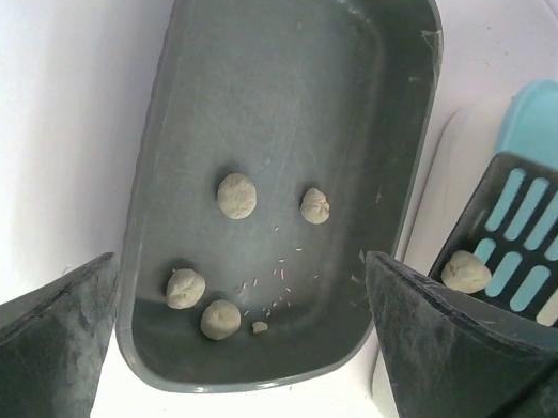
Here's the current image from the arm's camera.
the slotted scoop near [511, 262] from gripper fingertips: 34.2 centimeters
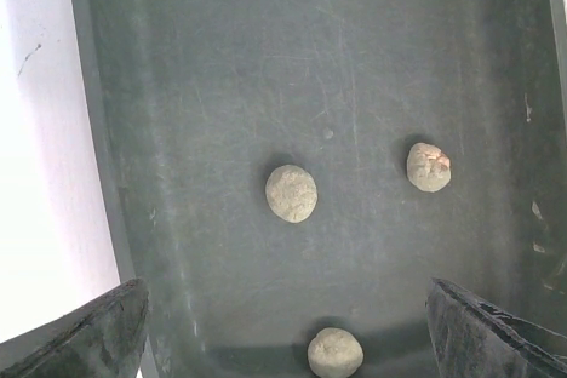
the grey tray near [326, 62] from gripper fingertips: 20.3 centimeters
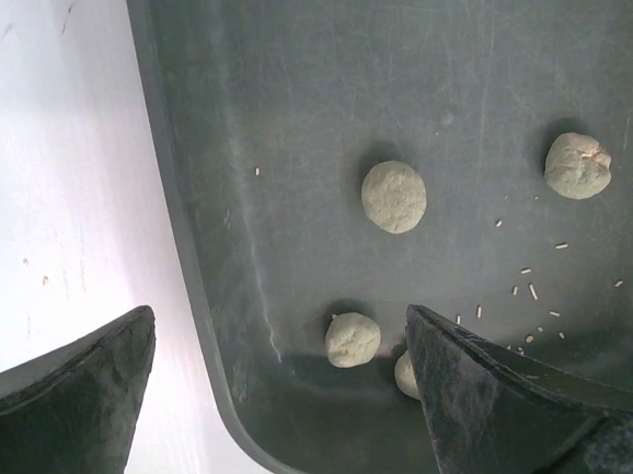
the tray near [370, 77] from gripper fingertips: 13.3 centimeters
